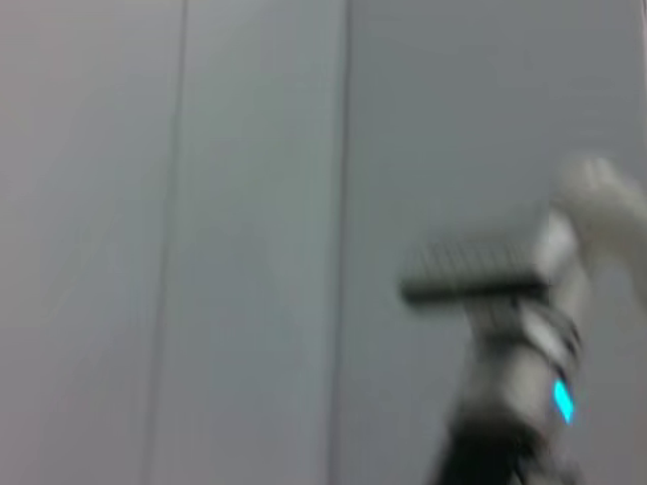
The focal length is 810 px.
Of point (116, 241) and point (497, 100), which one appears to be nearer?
point (116, 241)

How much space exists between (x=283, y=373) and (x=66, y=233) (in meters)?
0.373

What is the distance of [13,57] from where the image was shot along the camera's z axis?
1.978 feet

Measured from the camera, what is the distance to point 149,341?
2.343 feet

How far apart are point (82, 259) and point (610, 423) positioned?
2.022ft

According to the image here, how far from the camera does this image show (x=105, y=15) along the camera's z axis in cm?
70.1

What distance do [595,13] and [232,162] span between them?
19.50 inches

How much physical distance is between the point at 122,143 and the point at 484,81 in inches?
21.04

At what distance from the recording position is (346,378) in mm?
1058

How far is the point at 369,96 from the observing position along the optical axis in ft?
3.679

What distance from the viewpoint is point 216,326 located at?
32.10 inches

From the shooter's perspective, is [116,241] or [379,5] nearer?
[116,241]

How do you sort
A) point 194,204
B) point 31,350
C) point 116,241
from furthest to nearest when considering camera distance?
point 194,204, point 116,241, point 31,350

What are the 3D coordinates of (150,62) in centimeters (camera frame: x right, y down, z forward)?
(-16.3, -17.0, 75.3)

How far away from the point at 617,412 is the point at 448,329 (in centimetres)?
20.9

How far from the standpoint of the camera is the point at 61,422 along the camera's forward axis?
2.016 feet

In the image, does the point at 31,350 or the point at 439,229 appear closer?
the point at 31,350

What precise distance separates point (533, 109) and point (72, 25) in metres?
0.592

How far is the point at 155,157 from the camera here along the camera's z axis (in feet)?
2.451

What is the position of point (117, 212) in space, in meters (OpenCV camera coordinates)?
(-0.178, -0.026, 0.690)

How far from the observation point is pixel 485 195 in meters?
1.028

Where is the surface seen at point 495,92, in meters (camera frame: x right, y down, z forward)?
(0.219, -0.193, 1.047)

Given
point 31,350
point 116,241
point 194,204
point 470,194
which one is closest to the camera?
point 31,350
